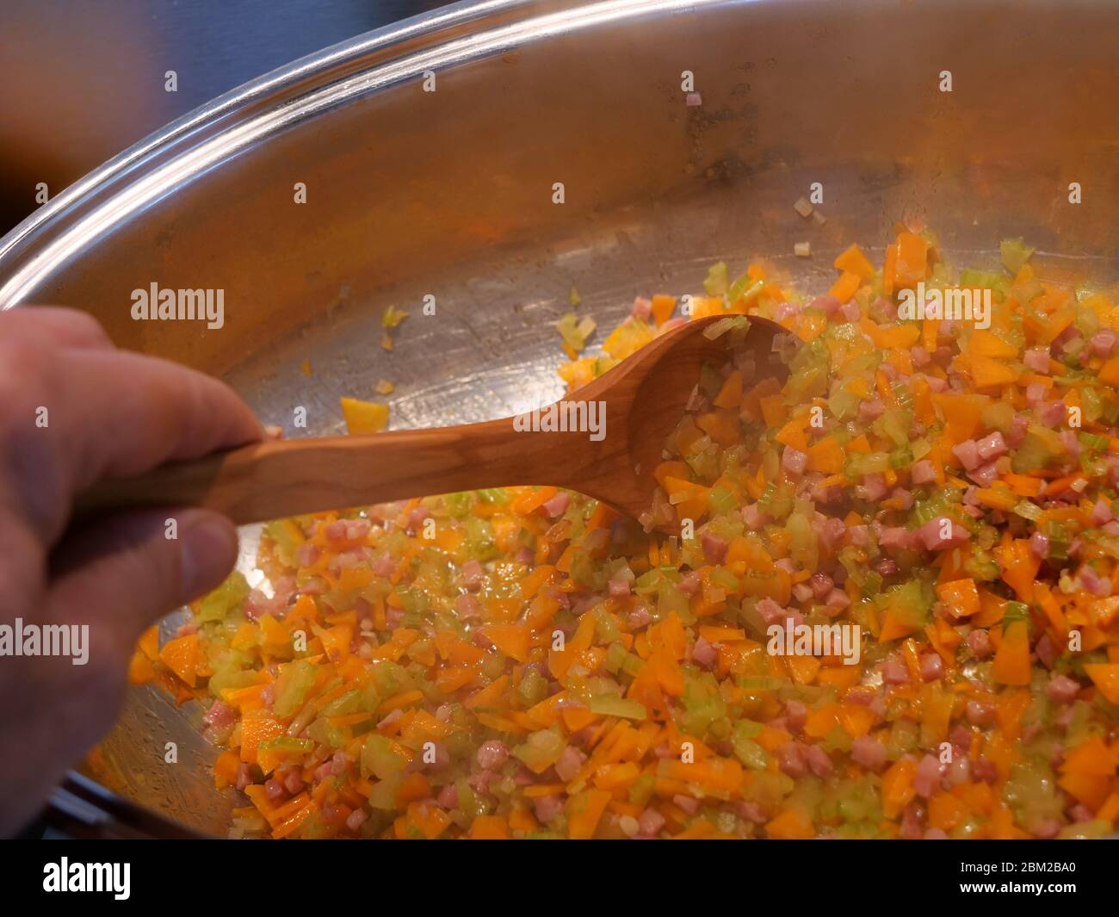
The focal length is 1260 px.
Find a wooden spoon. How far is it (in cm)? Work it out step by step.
Location: (459, 450)
Edges: (78, 511), (783, 372)
Size in pixels = sqrt((783 - 78)^2 + (511 - 372)^2) = 719 px
Physical size ≈ 20.0 cm
Depth = focal length * physical size / size in pixels = 1260 * 20.0 / 719 = 35.0 cm
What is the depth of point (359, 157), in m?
0.438
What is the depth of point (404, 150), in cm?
44.0
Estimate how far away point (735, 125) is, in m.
0.444
